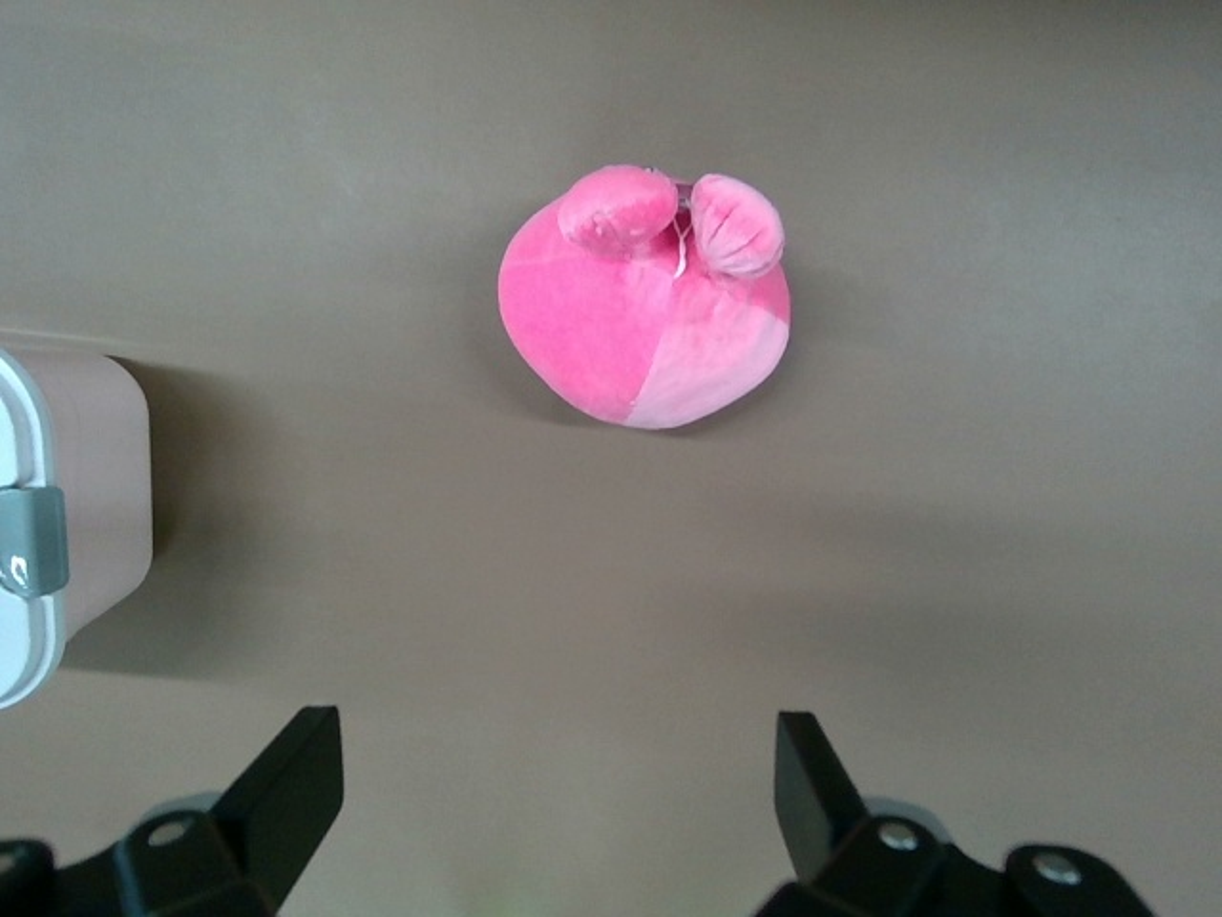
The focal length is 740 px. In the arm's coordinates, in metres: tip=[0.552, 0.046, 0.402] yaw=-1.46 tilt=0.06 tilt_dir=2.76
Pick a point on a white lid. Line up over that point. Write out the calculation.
White lid: at (31, 619)
Where the gripper would land: (612, 449)
Gap right in the picture ≈ -0.347 m
Gap up in the picture ≈ -0.080 m
Picture right, in the arm's axes = (cos(yaw), sin(yaw)) = (cos(-1.46), sin(-1.46)) = (0.111, -0.994)
Picture up, in the arm's axes = (-sin(yaw), cos(yaw)) = (0.994, 0.111)
Move = gap right × picture right + gap up × picture up = -0.347 × (0.111, -0.994) + (-0.080) × (0.994, 0.111) = (-0.118, 0.336) m
New position = tip + move = (0.552, 0.046) + (-0.118, 0.336) = (0.434, 0.382) m
Length of the move = √((-0.118)² + 0.336²) = 0.356 m
Already lined up (within 0.02 m)? 0.356 ≥ 0.02, so no
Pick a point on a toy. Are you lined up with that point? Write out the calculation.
Toy: at (642, 291)
Where the gripper would land: (612, 449)
Gap right in the picture ≈ 0.021 m
Gap up in the picture ≈ 0.108 m
Picture right, in the arm's axes = (cos(yaw), sin(yaw)) = (cos(-1.46), sin(-1.46)) = (0.111, -0.994)
Picture up, in the arm's axes = (-sin(yaw), cos(yaw)) = (0.994, 0.111)
Move = gap right × picture right + gap up × picture up = 0.021 × (0.111, -0.994) + 0.108 × (0.994, 0.111) = (0.110, -0.009) m
New position = tip + move = (0.552, 0.046) + (0.110, -0.009) = (0.662, 0.037) m
Length of the move = √(0.110² + (-0.009)²) = 0.110 m
Lined up (within 0.02 m)? 0.110 ≥ 0.02, so no
